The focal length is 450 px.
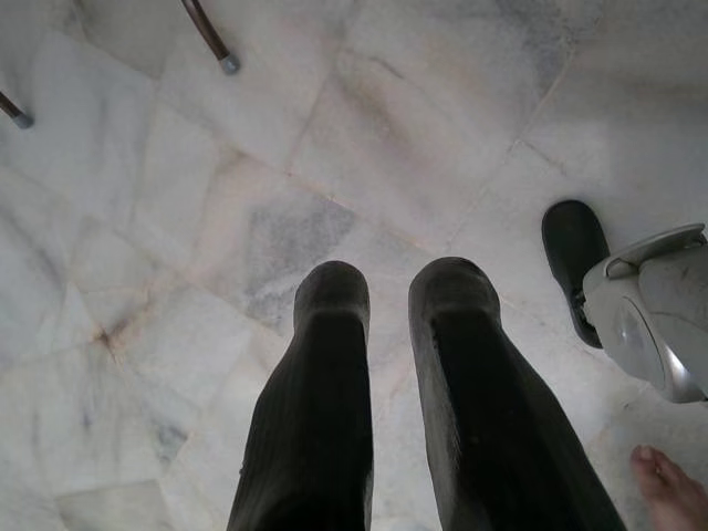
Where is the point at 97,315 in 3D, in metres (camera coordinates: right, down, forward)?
(-0.444, 0.088, 0.771)

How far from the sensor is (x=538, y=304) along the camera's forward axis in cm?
56.1

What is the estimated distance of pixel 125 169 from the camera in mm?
697

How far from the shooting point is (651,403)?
0.53m

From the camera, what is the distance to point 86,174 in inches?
28.47

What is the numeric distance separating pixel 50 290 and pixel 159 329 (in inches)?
9.61

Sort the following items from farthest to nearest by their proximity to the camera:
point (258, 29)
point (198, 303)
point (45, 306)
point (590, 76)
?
point (45, 306) → point (198, 303) → point (258, 29) → point (590, 76)

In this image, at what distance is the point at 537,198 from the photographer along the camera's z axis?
545mm

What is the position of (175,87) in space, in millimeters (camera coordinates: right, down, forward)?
(-260, -252, 643)

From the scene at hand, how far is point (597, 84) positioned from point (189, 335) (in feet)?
2.15

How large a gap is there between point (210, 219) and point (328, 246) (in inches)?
7.36

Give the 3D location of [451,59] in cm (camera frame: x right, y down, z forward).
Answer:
(11.4, -24.8, 54.4)

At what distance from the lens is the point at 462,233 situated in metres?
0.57

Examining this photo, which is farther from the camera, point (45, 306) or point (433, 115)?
point (45, 306)

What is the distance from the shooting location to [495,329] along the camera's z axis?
0.241 ft

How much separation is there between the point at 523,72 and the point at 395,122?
16.0 centimetres

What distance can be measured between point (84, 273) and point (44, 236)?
0.10 m

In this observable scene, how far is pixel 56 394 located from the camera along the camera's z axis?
33.17 inches

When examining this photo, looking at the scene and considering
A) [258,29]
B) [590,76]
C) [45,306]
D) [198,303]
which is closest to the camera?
[590,76]

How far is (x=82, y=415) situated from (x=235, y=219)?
0.51 m

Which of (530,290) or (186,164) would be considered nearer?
(530,290)

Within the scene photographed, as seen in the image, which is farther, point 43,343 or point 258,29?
point 43,343

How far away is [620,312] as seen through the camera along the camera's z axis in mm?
300
